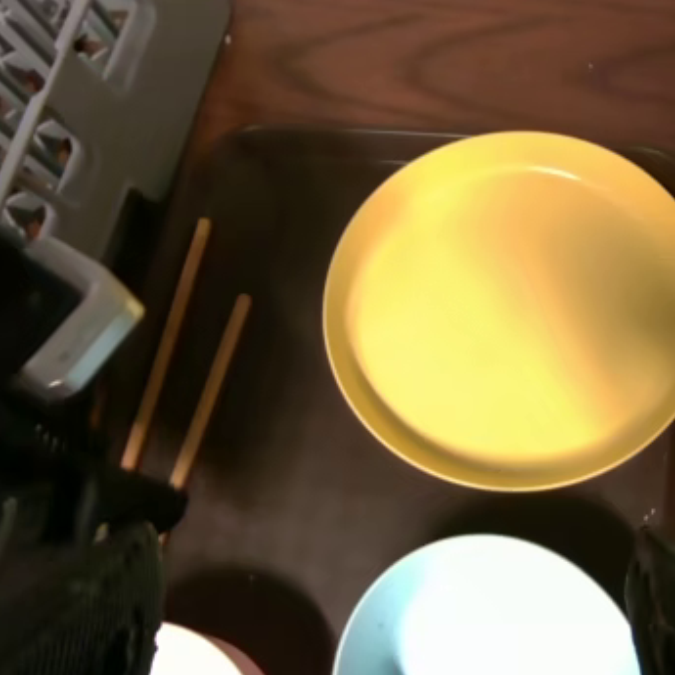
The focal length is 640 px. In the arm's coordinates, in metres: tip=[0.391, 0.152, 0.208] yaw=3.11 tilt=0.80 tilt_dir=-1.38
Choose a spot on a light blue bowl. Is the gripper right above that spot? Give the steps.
Light blue bowl: at (486, 623)
Going straight down, the gripper lands at: (487, 578)
Gap right in the image: about -0.002 m
Gap up in the image: about -0.019 m
Image right, in the arm's axes = (cos(yaw), sin(yaw)) = (cos(3.11), sin(3.11)) = (-1.000, 0.032)
Image up, in the arm's axes = (-sin(yaw), cos(yaw)) = (-0.032, -1.000)
Move = gap right * image right + gap up * image up = -0.002 * (-1.000, 0.032) + (-0.019) * (-0.032, -1.000) = (0.003, 0.019) m
New position = tip + move = (0.391, 0.152) + (0.003, 0.019) = (0.394, 0.171) m
Length of the move = sqrt(0.003^2 + 0.019^2) = 0.019 m
Lined up (within 0.02 m)? 0.019 < 0.02, so yes
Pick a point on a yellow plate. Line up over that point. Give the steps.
Yellow plate: at (521, 298)
Going straight down, the gripper lands at: (487, 578)
Gap right in the image: about 0.021 m
Gap up in the image: about 0.134 m
Image right, in the arm's axes = (cos(yaw), sin(yaw)) = (cos(3.11), sin(3.11)) = (-1.000, 0.032)
Image up, in the arm's axes = (-sin(yaw), cos(yaw)) = (-0.032, -1.000)
Move = gap right * image right + gap up * image up = 0.021 * (-1.000, 0.032) + 0.134 * (-0.032, -1.000) = (-0.025, -0.133) m
New position = tip + move = (0.391, 0.152) + (-0.025, -0.133) = (0.366, 0.019) m
Length of the move = sqrt((-0.025)^2 + (-0.133)^2) = 0.135 m
Lined up before moving (within 0.02 m)? 0.135 >= 0.02, so no
